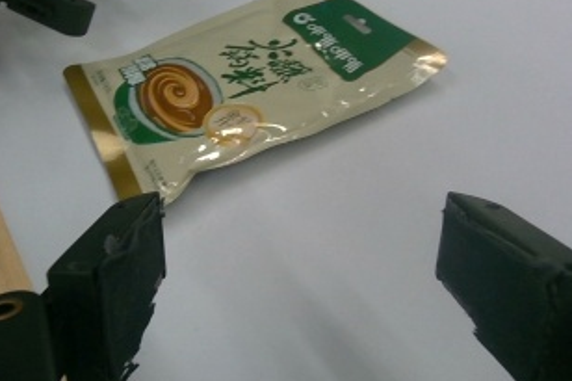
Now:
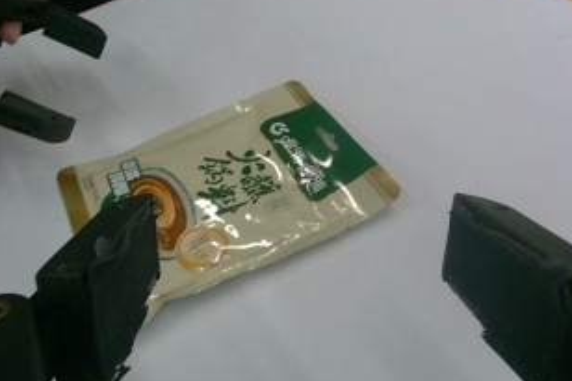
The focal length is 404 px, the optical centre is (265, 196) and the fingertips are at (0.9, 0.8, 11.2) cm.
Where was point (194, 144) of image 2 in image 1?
[212, 36]
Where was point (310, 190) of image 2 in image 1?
[344, 71]
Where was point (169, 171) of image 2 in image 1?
[189, 59]
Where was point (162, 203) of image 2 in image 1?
[183, 87]
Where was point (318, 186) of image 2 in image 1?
[353, 67]
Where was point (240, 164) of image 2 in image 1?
[265, 50]
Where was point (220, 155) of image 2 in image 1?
[242, 43]
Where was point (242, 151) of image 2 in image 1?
[266, 40]
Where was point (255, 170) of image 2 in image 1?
[282, 55]
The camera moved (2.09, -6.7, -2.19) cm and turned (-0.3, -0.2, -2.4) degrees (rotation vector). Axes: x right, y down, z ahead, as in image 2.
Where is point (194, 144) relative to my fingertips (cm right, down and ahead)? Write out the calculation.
Same point in image 1: (212, 36)
Lens distortion: small
Without the rotation = (212, 36) rotated by (0.3, 0.2, 2.4) degrees = (220, 32)
Parallax in y = 32 - 144 = -112 px
Pixels from centre = 32 - 196 = -164 px
Depth = (focal length · move down - pixels from centre · move ahead) / parallax = (404 · (-6.7) - (-164) · (-2.19)) / (-112) = (-2706.8 - 359.16) / (-112) = -3065.96 / (-112) = 27.4 cm
Right of the camera = (x - centre x) · depth / focal length = (194 - 265) · 27.4 / 404 = -4.8 cm
Down from the camera = (y - centre y) · depth / focal length = (144 - 196) · 27.4 / 404 = -3.5 cm
From the fingertips = (right, down, depth) - fingertips = (-4.8, -3.5, 27.4) - (0.9, 0.8, 11.2) = (-5.7, -4.3, 16.2) cm
Would the fingertips close on that exact spot? no
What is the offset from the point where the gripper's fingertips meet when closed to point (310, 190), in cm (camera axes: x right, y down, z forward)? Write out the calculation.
Same point in image 1: (344, 71)
Lens distortion: small
Without the rotation = (344, 71) rotated by (0.3, 0.2, 2.4) degrees = (351, 72)
Parallax in y = 72 - 190 = -118 px
Pixels from centre = 72 - 196 = -124 px
Depth = (focal length · move down - pixels from centre · move ahead) / parallax = (404 · (-6.7) - (-124) · (-2.19)) / (-118) = (-2706.8 - 271.56) / (-118) = -2978.36 / (-118) = 25.2 cm
Right of the camera = (x - centre x) · depth / focal length = (310 - 265) · 25.2 / 404 = 2.8 cm
Down from the camera = (y - centre y) · depth / focal length = (190 - 196) · 25.2 / 404 = -0.4 cm
From the fingertips = (right, down, depth) - fingertips = (2.8, -0.4, 25.2) - (0.9, 0.8, 11.2) = (1.9, -1.2, 14.0) cm
Would the fingertips close on that exact spot? no
